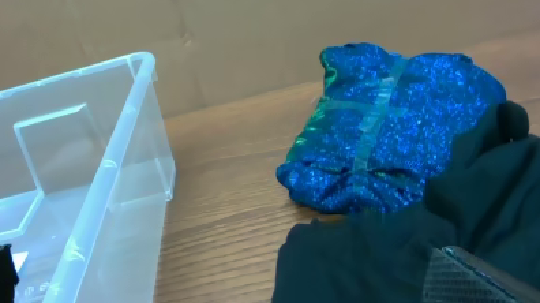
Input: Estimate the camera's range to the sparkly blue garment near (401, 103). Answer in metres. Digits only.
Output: 0.405
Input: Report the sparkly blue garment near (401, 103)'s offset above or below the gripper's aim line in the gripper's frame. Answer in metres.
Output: down 0.093
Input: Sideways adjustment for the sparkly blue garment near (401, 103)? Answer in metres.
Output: right 0.165
